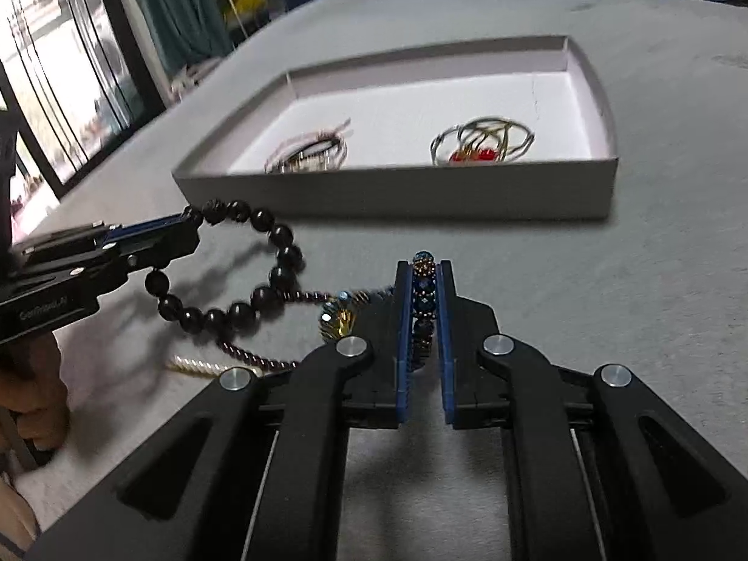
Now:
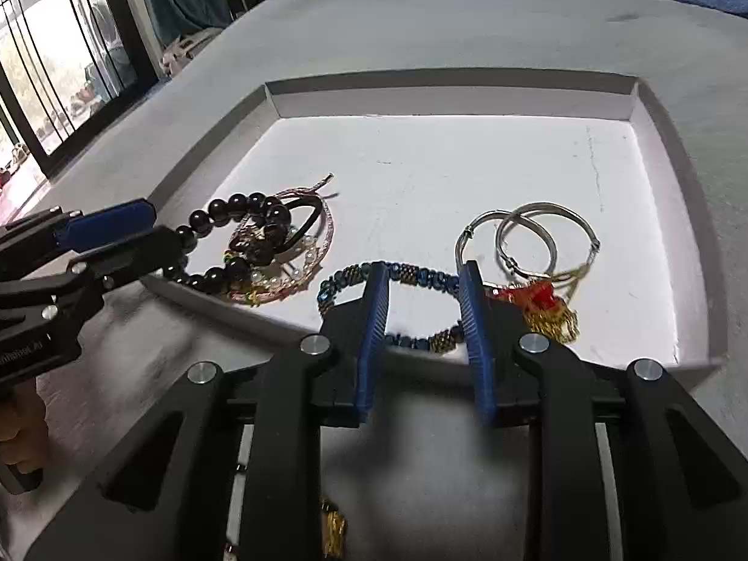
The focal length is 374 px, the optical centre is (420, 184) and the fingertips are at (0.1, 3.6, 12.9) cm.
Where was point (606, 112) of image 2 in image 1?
[548, 66]
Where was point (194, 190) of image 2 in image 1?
[219, 161]
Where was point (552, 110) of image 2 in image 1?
[509, 69]
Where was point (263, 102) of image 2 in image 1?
[282, 87]
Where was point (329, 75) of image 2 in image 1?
[338, 60]
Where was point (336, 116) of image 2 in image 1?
[343, 92]
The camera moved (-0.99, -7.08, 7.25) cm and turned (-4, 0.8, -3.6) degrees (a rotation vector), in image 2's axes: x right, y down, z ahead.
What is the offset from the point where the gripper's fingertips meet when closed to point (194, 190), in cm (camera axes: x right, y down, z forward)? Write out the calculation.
Same point in image 1: (219, 161)
Lens distortion: too large to triangulate
Depth by eye: about 22.5 cm
Right of the camera: about -15.6 cm
Down from the camera: about 0.5 cm
Offset = (right, down, depth) - fingertips = (-15.6, 0.5, 22.5) - (0.1, 3.6, 12.9) = (-15.7, -3.1, 9.6) cm
Between the fingers? no
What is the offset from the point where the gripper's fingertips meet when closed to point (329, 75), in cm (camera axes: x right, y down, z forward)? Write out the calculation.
Same point in image 1: (338, 60)
Lens distortion: too large to triangulate
Depth by eye: about 27.3 cm
Right of the camera: about -7.0 cm
Down from the camera: about -8.3 cm
Offset = (right, down, depth) - fingertips = (-7.0, -8.3, 27.3) - (0.1, 3.6, 12.9) = (-7.1, -11.9, 14.4) cm
Between the fingers? no
